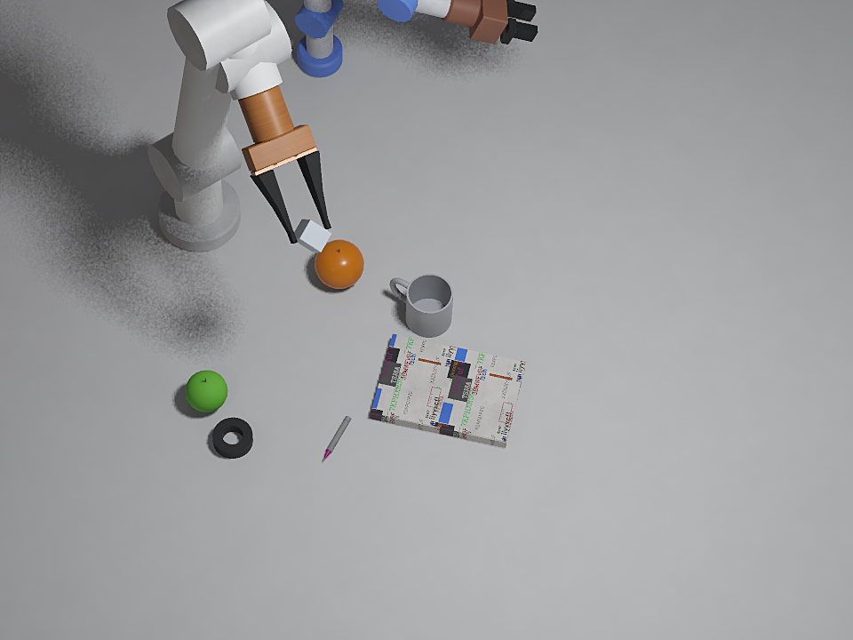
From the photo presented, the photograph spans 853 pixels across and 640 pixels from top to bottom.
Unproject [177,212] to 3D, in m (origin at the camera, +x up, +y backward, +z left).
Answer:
(0.172, -4.358, 0.398)

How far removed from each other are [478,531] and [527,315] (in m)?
0.391

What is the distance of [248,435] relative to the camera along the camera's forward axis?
4185mm

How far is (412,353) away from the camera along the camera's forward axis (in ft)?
14.000

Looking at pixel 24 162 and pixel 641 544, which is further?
pixel 24 162

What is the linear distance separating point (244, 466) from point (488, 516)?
381 mm

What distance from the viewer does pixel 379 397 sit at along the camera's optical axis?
4.225 meters

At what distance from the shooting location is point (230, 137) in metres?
4.228

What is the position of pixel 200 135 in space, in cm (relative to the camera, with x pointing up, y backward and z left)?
(27.6, -408.9, 33.9)

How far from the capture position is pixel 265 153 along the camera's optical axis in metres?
3.922

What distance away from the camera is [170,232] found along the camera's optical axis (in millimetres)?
4355

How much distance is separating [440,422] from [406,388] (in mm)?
80

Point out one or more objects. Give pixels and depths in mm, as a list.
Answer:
- mug [426, 303]: 4331 mm
- book [448, 390]: 4234 mm

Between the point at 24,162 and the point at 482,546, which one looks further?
the point at 24,162

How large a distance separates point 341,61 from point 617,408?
78.4cm

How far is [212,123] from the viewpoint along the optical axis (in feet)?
13.294

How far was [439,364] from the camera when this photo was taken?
4.258 meters
